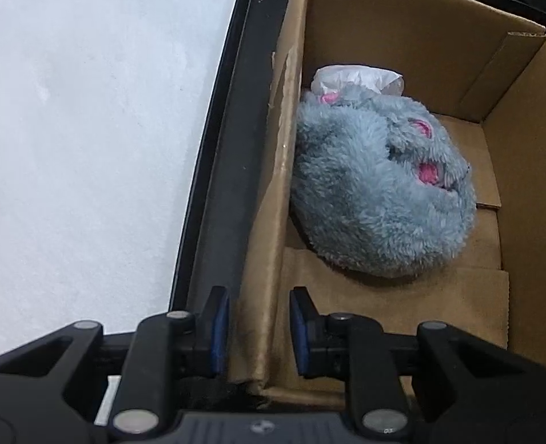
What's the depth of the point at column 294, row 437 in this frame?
Approx. 5.8cm.

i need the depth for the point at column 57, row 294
Approx. 20.6cm.

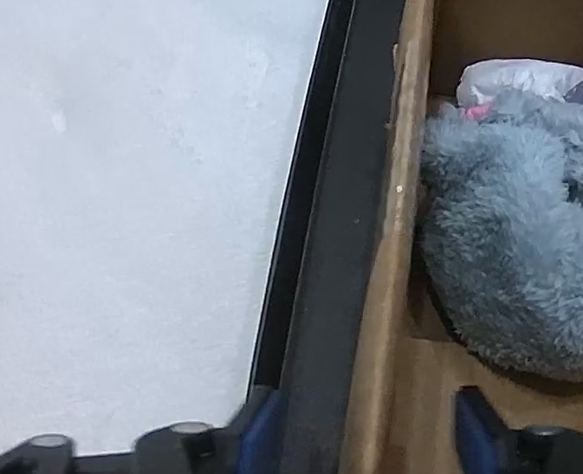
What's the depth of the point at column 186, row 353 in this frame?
Approx. 23.3cm.

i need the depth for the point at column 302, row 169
Approx. 24.5cm.

